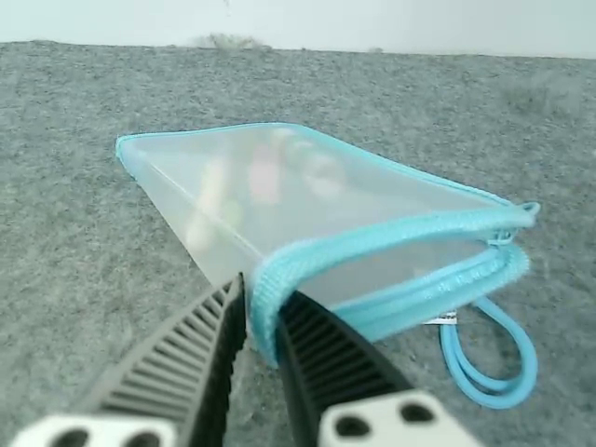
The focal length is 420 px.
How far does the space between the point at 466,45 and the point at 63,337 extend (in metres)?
0.43

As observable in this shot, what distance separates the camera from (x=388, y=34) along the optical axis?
0.41 m

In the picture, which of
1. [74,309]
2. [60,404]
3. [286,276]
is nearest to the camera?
[286,276]

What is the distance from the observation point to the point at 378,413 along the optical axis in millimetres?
74

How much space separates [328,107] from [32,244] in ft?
0.76

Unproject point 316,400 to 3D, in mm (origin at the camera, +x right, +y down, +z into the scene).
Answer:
(4, 35, 82)

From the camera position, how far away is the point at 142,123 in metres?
0.30

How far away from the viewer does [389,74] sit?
0.39m

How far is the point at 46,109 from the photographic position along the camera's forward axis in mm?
300

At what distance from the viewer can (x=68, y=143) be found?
281 millimetres

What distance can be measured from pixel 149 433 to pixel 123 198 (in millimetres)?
209

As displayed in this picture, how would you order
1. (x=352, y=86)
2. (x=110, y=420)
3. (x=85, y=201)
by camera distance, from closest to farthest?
(x=110, y=420), (x=85, y=201), (x=352, y=86)

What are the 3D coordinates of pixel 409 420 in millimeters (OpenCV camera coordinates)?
(20, 35, 76)

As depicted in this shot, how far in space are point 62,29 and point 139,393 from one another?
369 mm

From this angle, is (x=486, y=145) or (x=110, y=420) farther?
(x=486, y=145)

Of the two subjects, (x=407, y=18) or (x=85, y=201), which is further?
(x=407, y=18)

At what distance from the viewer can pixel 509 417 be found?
0.641ft

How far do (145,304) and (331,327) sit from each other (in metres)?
0.14

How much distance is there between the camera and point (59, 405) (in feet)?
0.59

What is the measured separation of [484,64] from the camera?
42.1 centimetres

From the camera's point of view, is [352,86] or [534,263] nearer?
[534,263]

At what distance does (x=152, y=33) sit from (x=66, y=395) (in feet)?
0.99

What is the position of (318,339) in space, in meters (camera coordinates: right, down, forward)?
(0.005, 0.028, 0.101)
